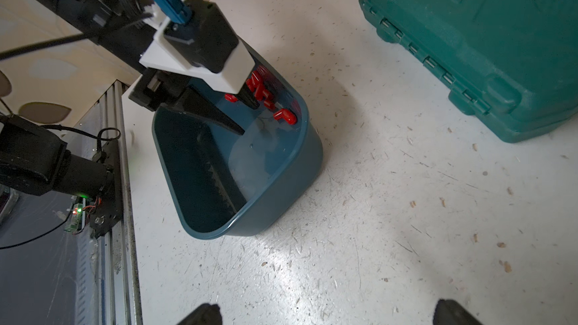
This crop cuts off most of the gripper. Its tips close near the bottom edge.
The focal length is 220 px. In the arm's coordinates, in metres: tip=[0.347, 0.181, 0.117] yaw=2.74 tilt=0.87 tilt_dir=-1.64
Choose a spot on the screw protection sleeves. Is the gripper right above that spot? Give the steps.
Screw protection sleeves: at (260, 86)
Going straight down, the gripper lands at: (371, 297)
Gap right in the image ~ -0.122 m
Gap up in the image ~ 0.231 m
Image right, in the arm's axes = (cos(yaw), sin(yaw)) = (cos(2.74), sin(2.74)) = (-0.920, 0.391)
Image up, in the arm's axes = (-sin(yaw), cos(yaw)) = (-0.391, -0.920)
Move = gap right * image right + gap up * image up = -0.122 * (-0.920, 0.391) + 0.231 * (-0.391, -0.920) = (0.022, -0.260) m
New position = tip + move = (0.347, 0.181) + (0.022, -0.260) = (0.369, -0.079) m
Distance to move = sqrt(0.022**2 + (-0.260)**2) = 0.261 m
Lined up (within 0.02 m)? 0.261 >= 0.02, so no
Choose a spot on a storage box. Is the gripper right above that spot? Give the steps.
Storage box: at (273, 190)
Going straight down, the gripper lands at: (371, 297)
Gap right in the image ~ -0.072 m
Gap up in the image ~ 0.083 m
Image right, in the arm's axes = (cos(yaw), sin(yaw)) = (cos(2.74), sin(2.74)) = (-0.920, 0.391)
Image up, in the arm's axes = (-sin(yaw), cos(yaw)) = (-0.391, -0.920)
Move = gap right * image right + gap up * image up = -0.072 * (-0.920, 0.391) + 0.083 * (-0.391, -0.920) = (0.034, -0.105) m
New position = tip + move = (0.347, 0.181) + (0.034, -0.105) = (0.381, 0.076) m
Distance to move = sqrt(0.034**2 + (-0.105)**2) = 0.110 m
Lined up (within 0.02 m)? 0.110 >= 0.02, so no
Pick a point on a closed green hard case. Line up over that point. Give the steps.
Closed green hard case: at (517, 62)
Going straight down, the gripper lands at: (371, 297)
Gap right in the image ~ 0.117 m
Gap up in the image ~ 0.143 m
Image right, in the arm's axes = (cos(yaw), sin(yaw)) = (cos(2.74), sin(2.74)) = (-0.920, 0.391)
Image up, in the arm's axes = (-sin(yaw), cos(yaw)) = (-0.391, -0.920)
Move = gap right * image right + gap up * image up = 0.117 * (-0.920, 0.391) + 0.143 * (-0.391, -0.920) = (-0.164, -0.086) m
New position = tip + move = (0.347, 0.181) + (-0.164, -0.086) = (0.183, 0.095) m
Distance to move = sqrt((-0.164)**2 + (-0.086)**2) = 0.185 m
Lined up before the move (within 0.02 m)? 0.185 >= 0.02, so no
